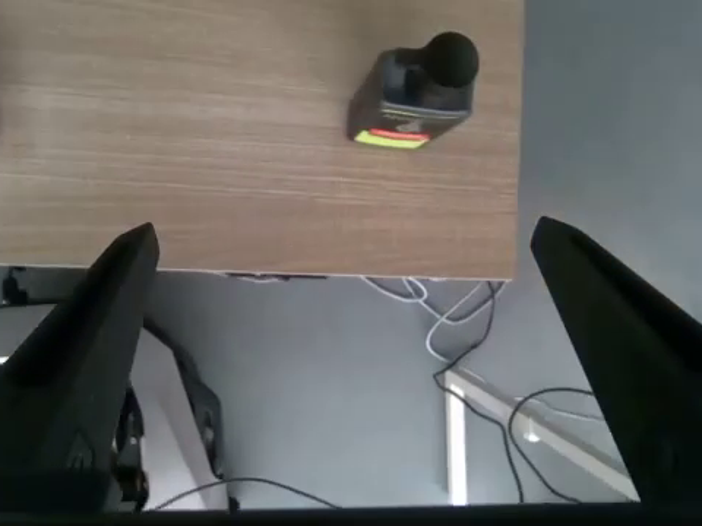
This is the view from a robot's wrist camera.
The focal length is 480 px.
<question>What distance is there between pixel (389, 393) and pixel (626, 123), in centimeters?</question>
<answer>91.5 centimeters</answer>
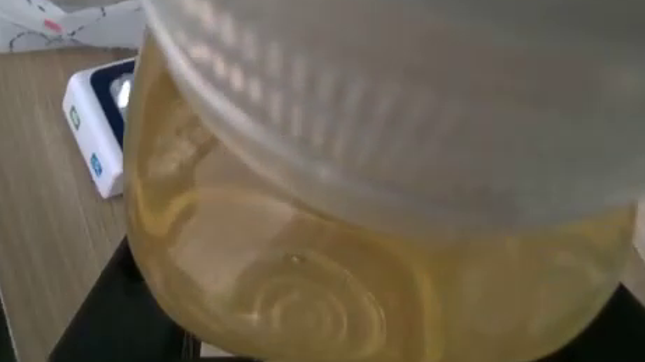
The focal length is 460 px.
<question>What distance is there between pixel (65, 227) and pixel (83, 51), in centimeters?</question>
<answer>17.7 centimeters</answer>
